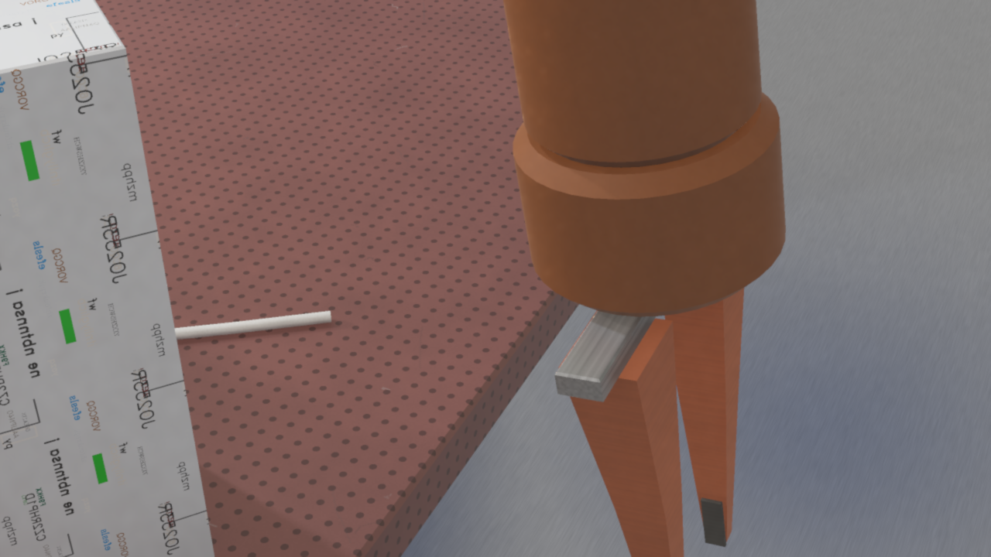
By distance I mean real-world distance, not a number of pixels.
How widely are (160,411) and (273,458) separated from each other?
0.097 metres

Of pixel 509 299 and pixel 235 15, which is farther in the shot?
pixel 235 15

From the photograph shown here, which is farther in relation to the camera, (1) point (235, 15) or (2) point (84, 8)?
(1) point (235, 15)

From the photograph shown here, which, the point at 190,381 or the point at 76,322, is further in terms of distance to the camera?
the point at 190,381

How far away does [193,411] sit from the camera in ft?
1.900

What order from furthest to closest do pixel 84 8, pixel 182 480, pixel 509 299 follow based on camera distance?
pixel 509 299, pixel 182 480, pixel 84 8

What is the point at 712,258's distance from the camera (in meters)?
0.291

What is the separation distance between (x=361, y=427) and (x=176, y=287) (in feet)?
0.448

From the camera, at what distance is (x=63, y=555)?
1.564 ft

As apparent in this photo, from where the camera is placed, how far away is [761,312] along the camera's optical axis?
75.92 inches

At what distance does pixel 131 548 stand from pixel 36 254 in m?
0.124

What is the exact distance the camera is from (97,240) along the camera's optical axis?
422mm

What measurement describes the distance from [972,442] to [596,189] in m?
1.539

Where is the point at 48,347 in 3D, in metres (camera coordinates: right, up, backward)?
(-0.137, -0.021, -0.433)

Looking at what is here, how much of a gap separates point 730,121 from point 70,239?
220 millimetres

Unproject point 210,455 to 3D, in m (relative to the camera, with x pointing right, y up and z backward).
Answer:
(-0.112, -0.069, -0.557)

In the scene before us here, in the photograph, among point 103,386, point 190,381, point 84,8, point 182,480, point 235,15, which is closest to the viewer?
point 84,8

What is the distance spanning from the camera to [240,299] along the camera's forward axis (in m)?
0.644

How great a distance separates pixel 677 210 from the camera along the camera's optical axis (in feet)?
0.927

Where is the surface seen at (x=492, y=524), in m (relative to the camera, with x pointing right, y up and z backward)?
(-0.003, -0.278, -1.600)

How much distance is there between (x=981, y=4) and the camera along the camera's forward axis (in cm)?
276.1

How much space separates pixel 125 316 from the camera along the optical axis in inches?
17.31

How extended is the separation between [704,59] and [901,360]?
164.8cm
